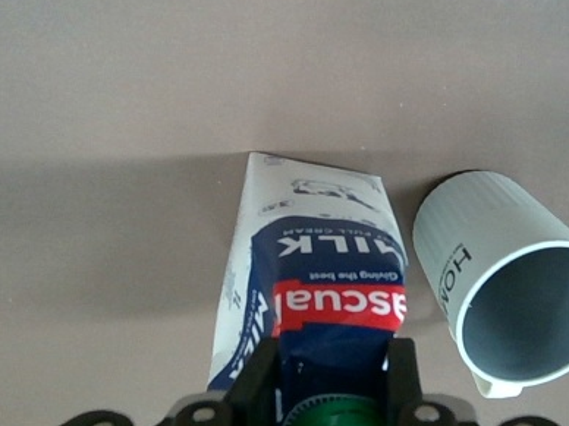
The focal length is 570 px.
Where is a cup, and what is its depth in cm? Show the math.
Location: (525, 270)
Endpoints: (475, 171), (564, 374)
Apparent size = √((564 - 475)² + (374 - 171)²) = 222 px
Real size ≈ 11.9 cm
Distance from the camera = focal length · real size / apparent size = 570 · 11.9 / 222 = 30.6 cm
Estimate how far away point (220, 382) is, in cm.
21.0
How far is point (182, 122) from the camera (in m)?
0.300
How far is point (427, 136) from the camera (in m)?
0.328
